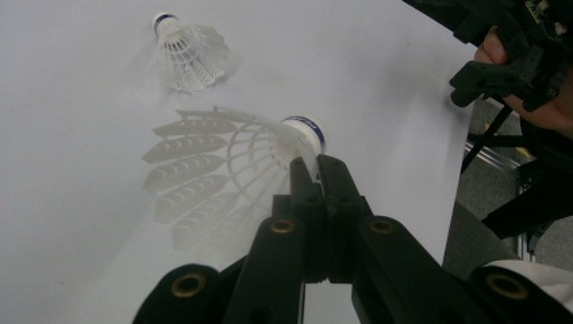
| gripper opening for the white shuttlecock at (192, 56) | 66 mm. |
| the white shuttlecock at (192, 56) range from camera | 279 mm. |
